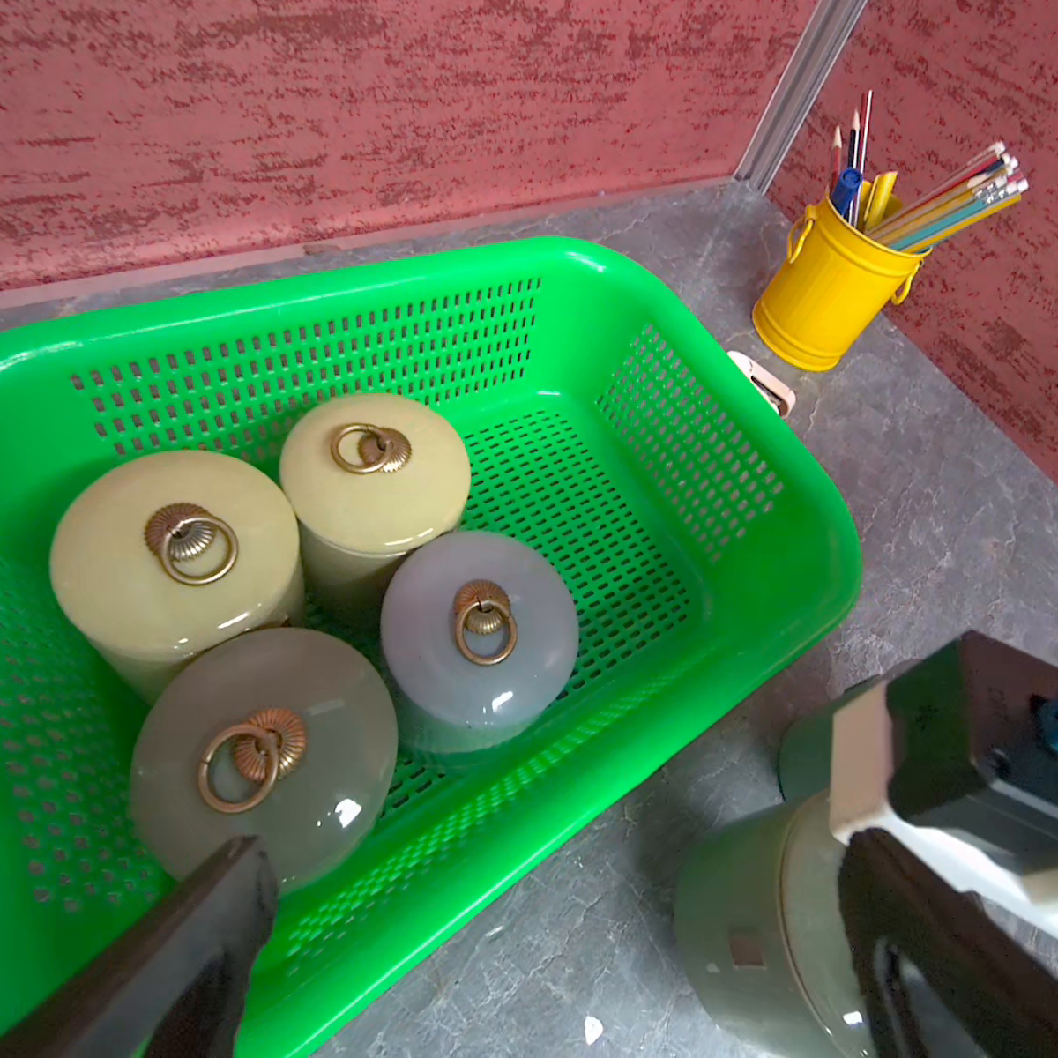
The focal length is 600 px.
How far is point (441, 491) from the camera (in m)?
0.264
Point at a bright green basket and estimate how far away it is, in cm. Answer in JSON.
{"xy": [637, 460], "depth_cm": 41.0}
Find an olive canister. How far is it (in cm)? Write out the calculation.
Position in the image: (178, 534)
Edges: (124, 463), (223, 641)
Span in the image = √((223 - 124)² + (641 - 463)²) = 204 px
Actual span ≈ 7.6 cm
Distance from the camera = focal length × actual span / span in the image = 600 × 7.6 / 204 = 22.4 cm
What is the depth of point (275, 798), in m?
0.185
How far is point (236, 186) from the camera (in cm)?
41.9
